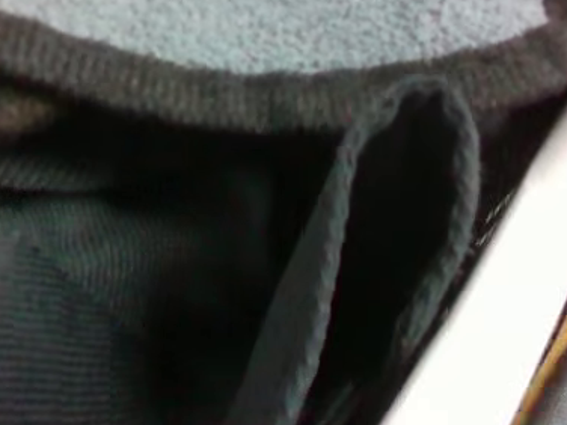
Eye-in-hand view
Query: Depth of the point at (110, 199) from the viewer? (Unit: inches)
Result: That's 5.1 inches.
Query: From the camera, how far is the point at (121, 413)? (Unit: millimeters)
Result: Looks like 114 millimeters.
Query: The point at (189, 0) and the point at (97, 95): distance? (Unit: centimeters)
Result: Roughly 2.1 centimeters in a straight line.
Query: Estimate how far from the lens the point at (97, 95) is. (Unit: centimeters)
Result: 11.0 centimeters.
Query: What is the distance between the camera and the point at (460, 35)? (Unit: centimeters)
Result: Depth: 12.3 centimeters.
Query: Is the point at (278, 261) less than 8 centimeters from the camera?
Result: No.
